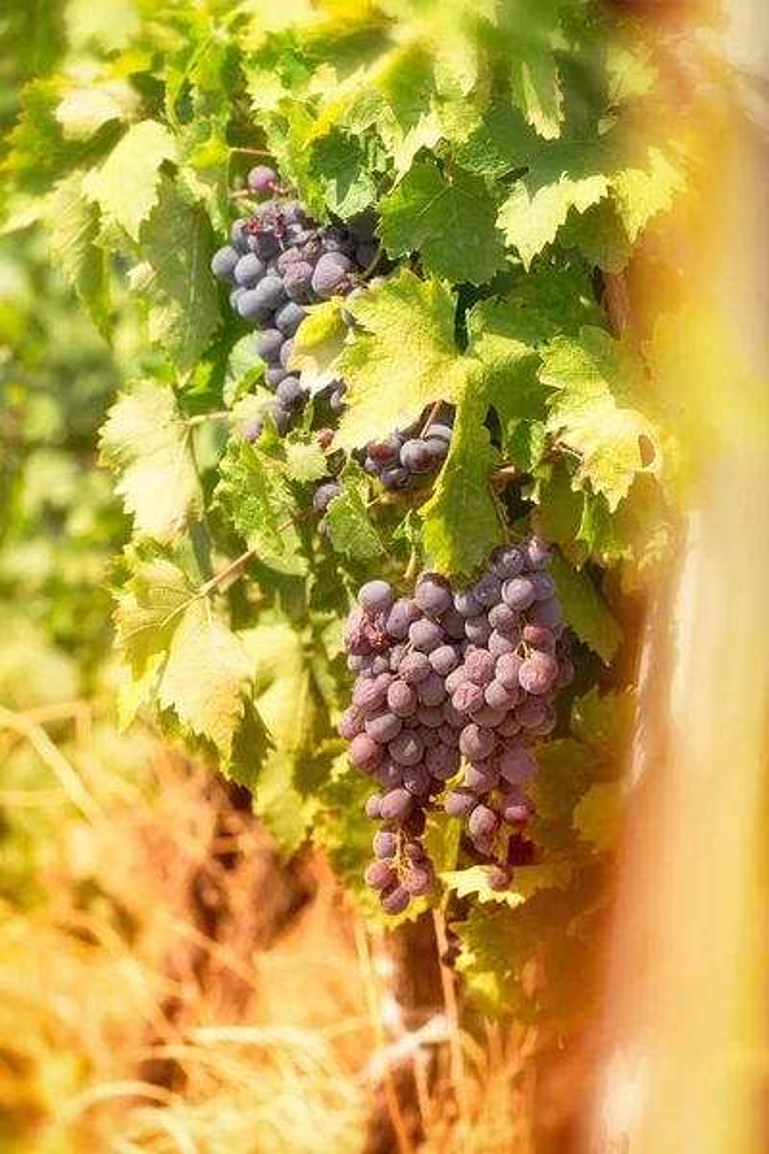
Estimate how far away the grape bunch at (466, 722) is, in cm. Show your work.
Edges: (502, 546), (500, 891)
Physical size ≈ 14.0 cm
Apparent size = √((502 − 500)² + (891 − 546)²) = 345 px
Focal length ≈ 3580 px
Distance = focal length × physical size / apparent size = 3580 × 14.0 / 345 = 145.3 cm
